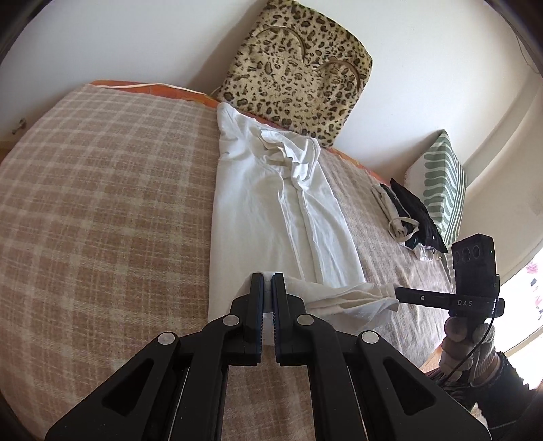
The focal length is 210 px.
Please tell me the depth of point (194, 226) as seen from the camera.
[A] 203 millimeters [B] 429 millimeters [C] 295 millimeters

[A] 203 millimeters

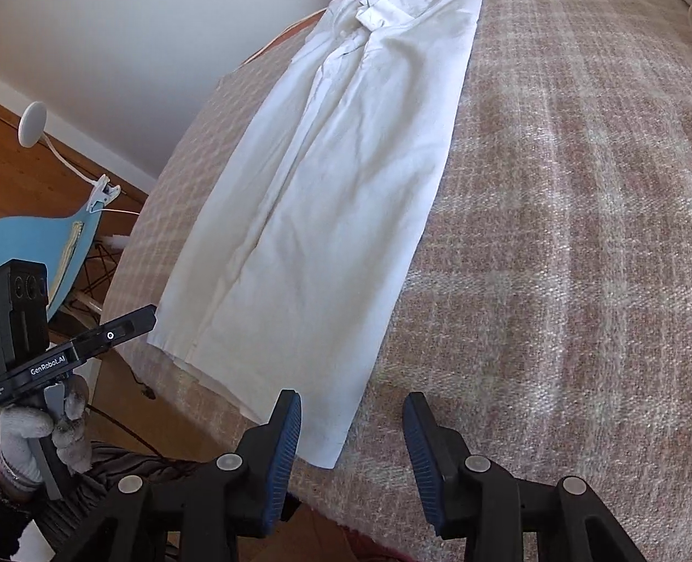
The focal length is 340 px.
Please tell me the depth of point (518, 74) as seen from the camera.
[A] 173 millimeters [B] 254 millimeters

[A] 173 millimeters

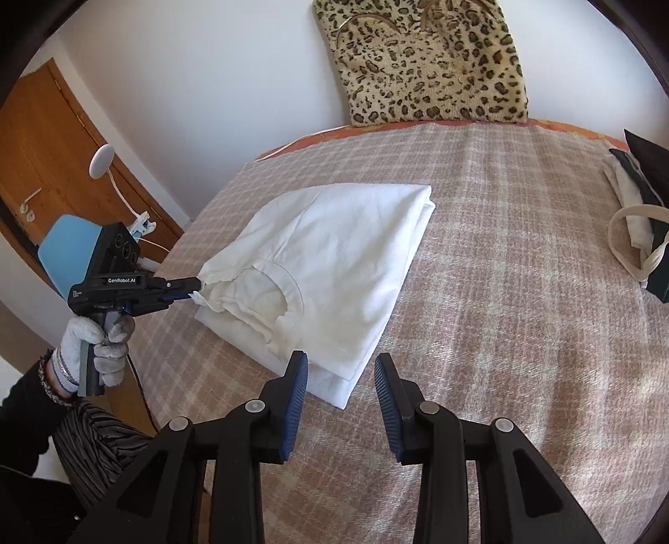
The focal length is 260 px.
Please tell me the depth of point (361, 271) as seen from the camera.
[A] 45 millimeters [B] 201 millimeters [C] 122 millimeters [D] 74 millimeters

[B] 201 millimeters

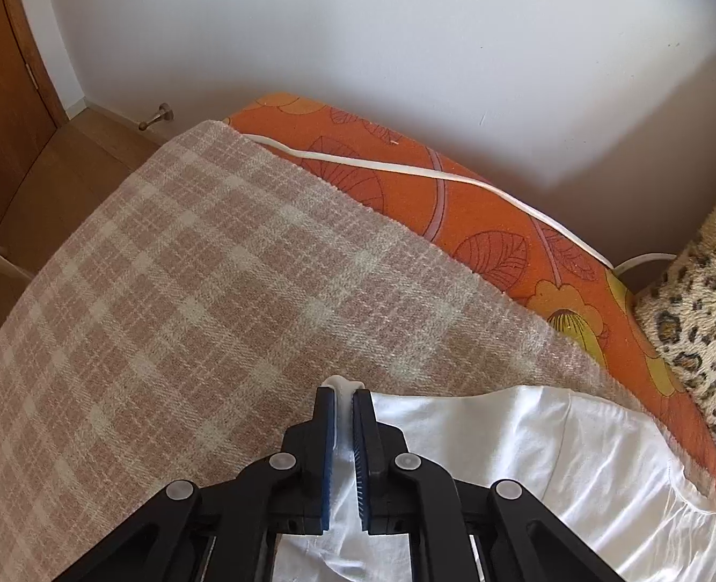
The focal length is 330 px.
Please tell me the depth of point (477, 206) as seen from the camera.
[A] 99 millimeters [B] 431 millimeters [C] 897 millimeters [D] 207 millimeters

[D] 207 millimeters

